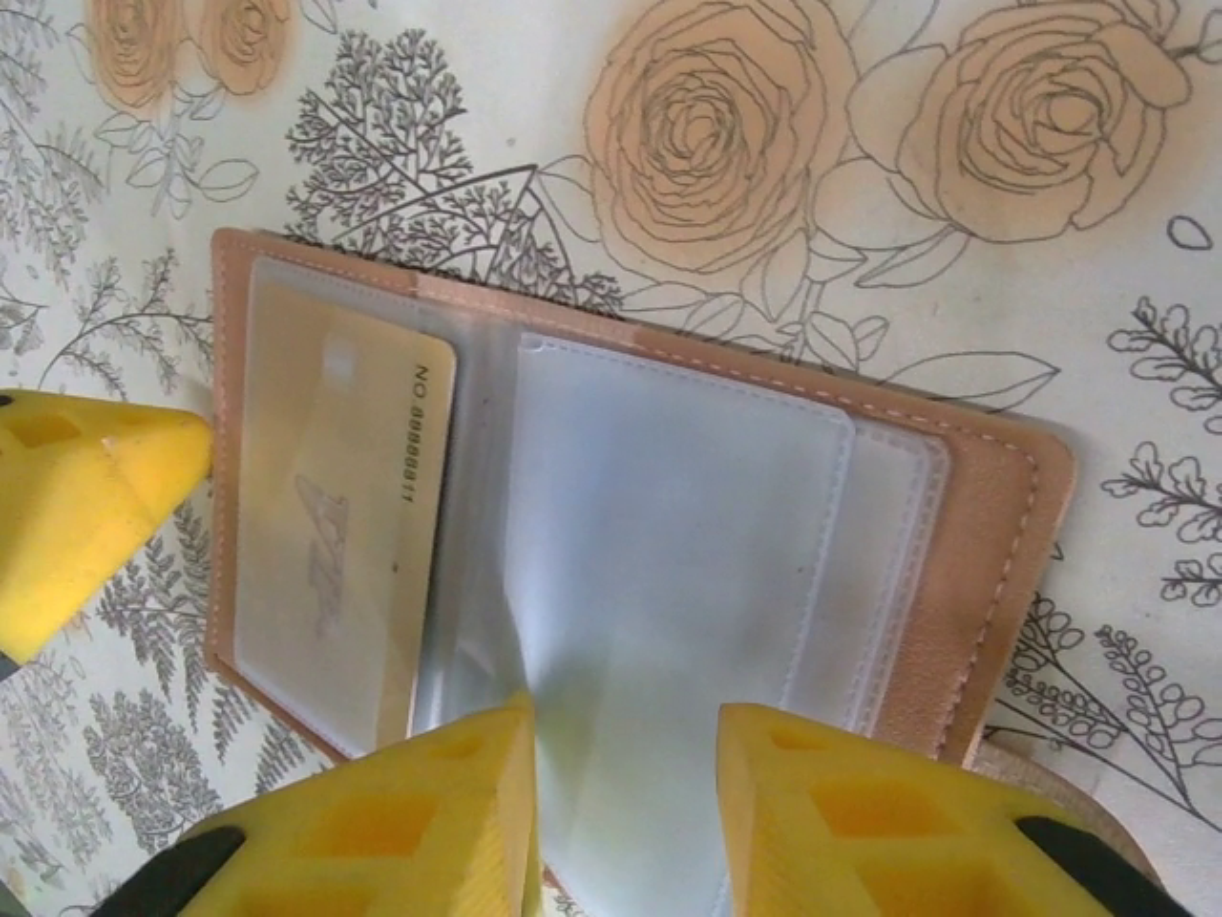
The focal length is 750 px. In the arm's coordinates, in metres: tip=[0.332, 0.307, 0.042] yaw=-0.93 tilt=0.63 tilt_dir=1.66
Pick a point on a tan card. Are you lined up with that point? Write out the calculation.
Tan card: at (350, 390)
Where the gripper would land if lowered vertically: (706, 673)
Gap right in the image: about -0.071 m
Gap up in the image: about 0.043 m
Image right, in the arm's axes = (cos(yaw), sin(yaw)) = (cos(-0.93), sin(-0.93)) = (0.598, -0.802)
Image up, in the arm's axes = (-sin(yaw), cos(yaw)) = (0.802, 0.598)
Move = gap right * image right + gap up * image up = -0.071 * (0.598, -0.802) + 0.043 * (0.802, 0.598) = (-0.008, 0.083) m
New position = tip + move = (0.332, 0.307) + (-0.008, 0.083) = (0.324, 0.390) m
Distance to move = sqrt((-0.008)^2 + 0.083^2) = 0.083 m
Lined up (within 0.02 m)? 0.083 >= 0.02, so no
